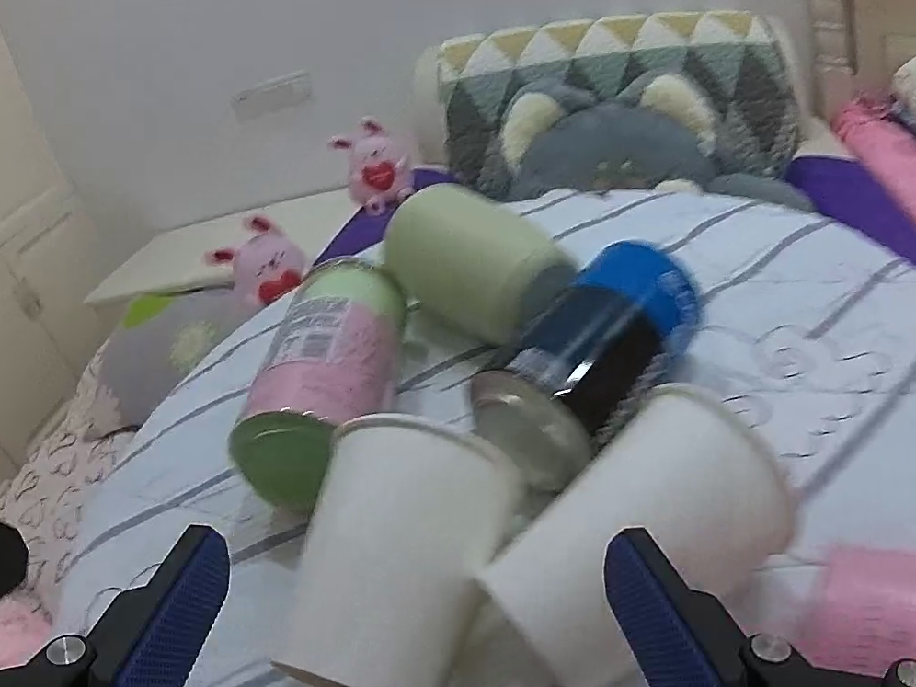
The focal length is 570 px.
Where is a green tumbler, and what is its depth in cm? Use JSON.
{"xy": [471, 272], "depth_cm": 29.8}
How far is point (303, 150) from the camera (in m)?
1.361
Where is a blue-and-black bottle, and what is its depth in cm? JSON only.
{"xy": [609, 346], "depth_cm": 21.7}
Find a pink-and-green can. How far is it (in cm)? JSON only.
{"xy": [324, 373], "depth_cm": 24.6}
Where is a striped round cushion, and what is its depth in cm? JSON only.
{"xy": [839, 327], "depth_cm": 25.0}
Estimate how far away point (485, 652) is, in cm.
18.9
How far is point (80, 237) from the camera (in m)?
1.723
